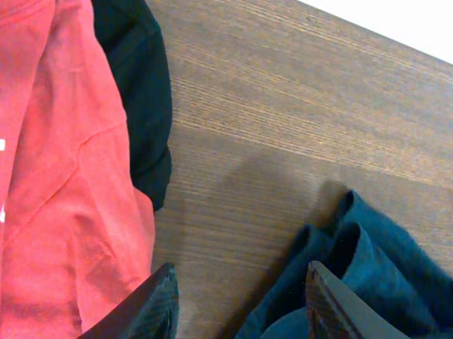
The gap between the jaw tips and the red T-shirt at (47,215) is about 0.149 meters.
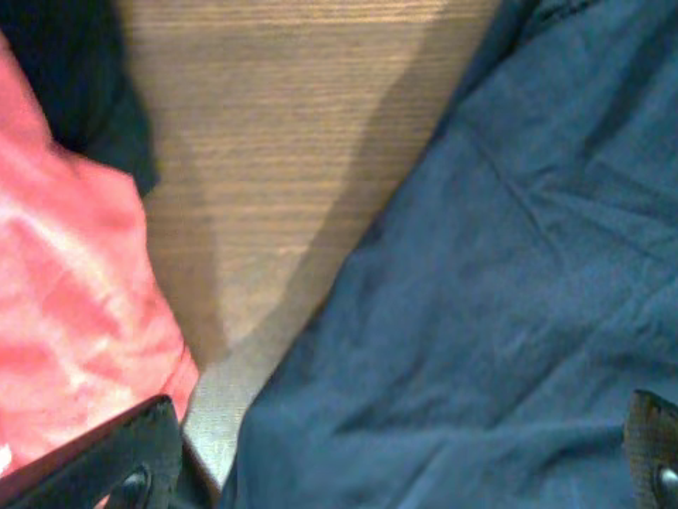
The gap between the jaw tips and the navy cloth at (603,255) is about 0.165 meters.
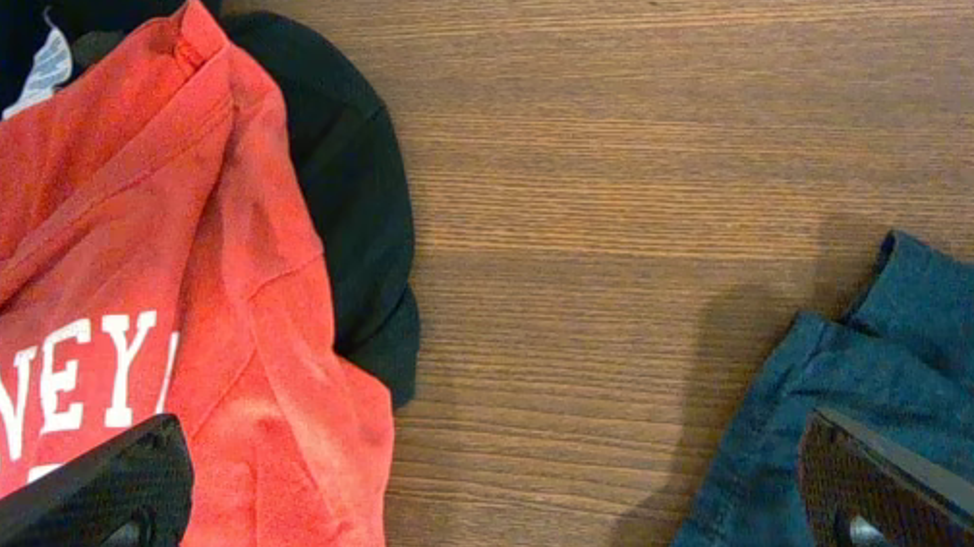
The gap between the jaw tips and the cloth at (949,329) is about 0.232 meters.
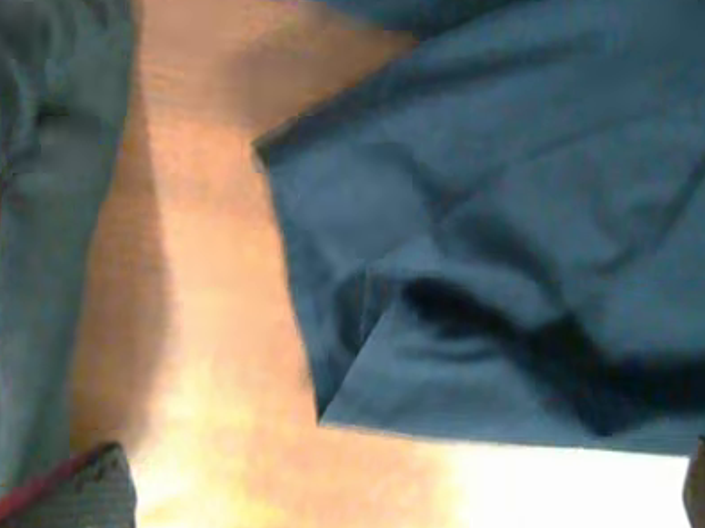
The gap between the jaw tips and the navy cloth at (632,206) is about 0.274 meters.
